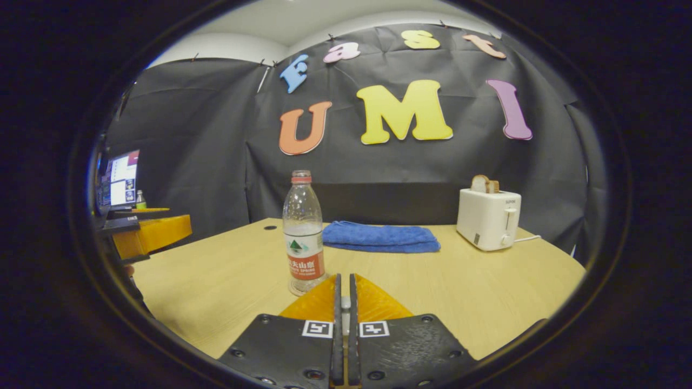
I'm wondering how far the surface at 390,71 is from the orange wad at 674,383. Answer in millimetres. Orange wad not visible.
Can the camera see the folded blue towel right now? Yes.
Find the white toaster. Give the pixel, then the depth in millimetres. 489,219, 311 mm
